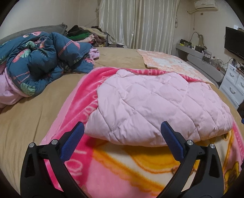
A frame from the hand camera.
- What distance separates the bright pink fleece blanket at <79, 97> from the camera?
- approximately 14.5 in
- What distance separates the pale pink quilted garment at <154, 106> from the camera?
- approximately 7.8 in
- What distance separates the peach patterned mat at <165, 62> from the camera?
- approximately 35.2 in
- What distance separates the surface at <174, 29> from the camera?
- approximately 73.7 in
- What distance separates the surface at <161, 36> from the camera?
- approximately 81.1 in
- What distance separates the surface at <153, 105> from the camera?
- approximately 7.9 in
